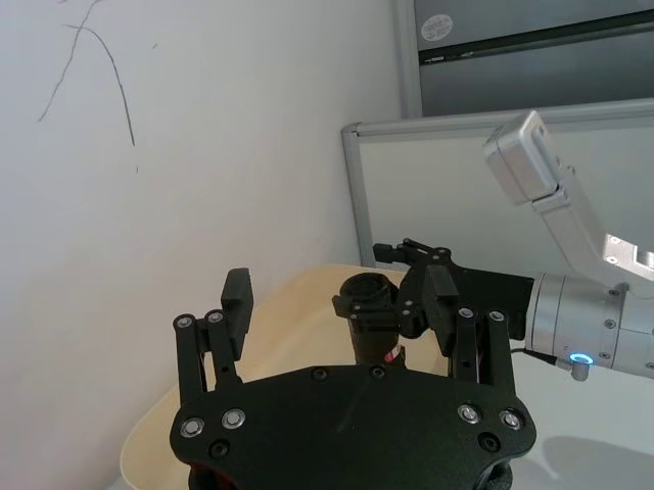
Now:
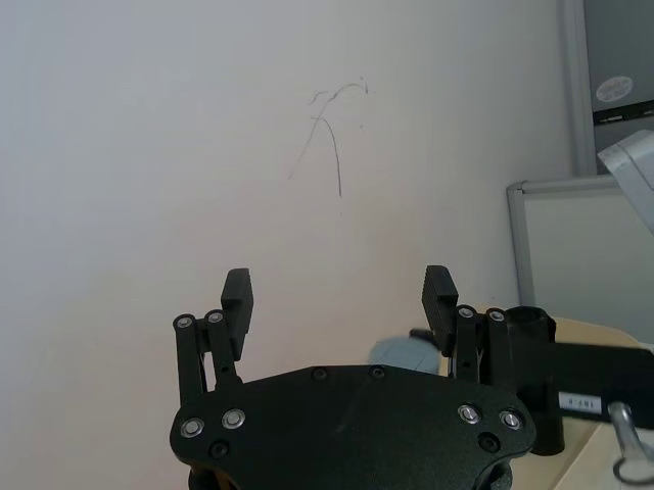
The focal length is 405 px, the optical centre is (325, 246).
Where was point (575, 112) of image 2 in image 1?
[403, 50]
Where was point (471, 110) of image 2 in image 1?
[299, 37]
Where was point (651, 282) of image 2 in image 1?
[470, 221]
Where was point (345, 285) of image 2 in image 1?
[156, 259]
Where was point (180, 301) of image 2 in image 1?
out of view
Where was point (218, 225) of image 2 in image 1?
out of view
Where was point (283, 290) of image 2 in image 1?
[57, 281]
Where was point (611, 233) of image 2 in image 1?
[438, 175]
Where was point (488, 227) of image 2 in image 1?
[325, 173]
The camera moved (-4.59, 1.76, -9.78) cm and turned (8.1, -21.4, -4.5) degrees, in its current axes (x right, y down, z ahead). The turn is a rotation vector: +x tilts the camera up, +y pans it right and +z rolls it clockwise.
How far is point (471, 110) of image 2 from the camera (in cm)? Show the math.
Match in image 1: (299, 37)
Lens distortion: small
With the camera's turn undone = (299, 37) rotated by (-8.1, 21.4, 4.5) degrees = (466, 101)
Disparity in y = 101 - 110 = -9 px, too small to triangulate
Depth ≈ 73.3 cm
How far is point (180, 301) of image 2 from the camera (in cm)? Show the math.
Match in image 1: out of view, so can't triangulate
Depth ≈ 42.7 cm
